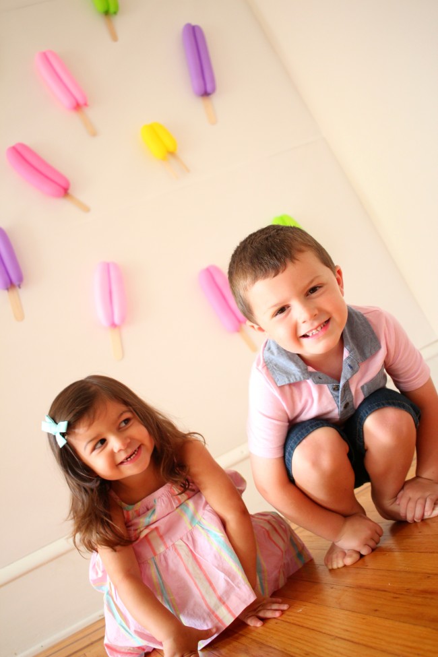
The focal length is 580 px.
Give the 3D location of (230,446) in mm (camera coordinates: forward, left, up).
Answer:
(1629, -33, -330)

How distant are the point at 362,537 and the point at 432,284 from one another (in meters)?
0.98

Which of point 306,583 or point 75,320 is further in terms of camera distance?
point 75,320

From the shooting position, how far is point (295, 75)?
6.06 ft

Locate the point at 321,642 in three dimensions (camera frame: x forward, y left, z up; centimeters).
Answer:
(71, -12, -38)

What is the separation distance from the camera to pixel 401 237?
1.73 m

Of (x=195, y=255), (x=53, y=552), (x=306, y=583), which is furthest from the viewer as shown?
(x=195, y=255)

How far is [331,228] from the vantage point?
5.89 feet

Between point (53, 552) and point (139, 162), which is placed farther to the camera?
point (139, 162)

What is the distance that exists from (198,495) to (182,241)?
82 cm

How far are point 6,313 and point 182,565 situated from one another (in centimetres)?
83

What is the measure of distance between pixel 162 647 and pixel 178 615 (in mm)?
56

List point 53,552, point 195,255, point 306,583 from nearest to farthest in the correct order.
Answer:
point 306,583 → point 53,552 → point 195,255

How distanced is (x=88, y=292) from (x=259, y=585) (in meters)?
0.90

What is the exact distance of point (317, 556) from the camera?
112cm

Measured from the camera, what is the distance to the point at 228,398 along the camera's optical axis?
1646mm

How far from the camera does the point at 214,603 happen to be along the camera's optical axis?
3.18 ft

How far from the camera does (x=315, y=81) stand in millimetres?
1764

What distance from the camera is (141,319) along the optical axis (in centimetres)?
161

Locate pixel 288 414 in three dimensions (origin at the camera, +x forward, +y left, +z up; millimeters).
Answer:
(1008, -120, -148)

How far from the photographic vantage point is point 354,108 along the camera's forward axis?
1.63 m

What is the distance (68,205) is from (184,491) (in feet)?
2.99

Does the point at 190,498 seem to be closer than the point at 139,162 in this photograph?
Yes
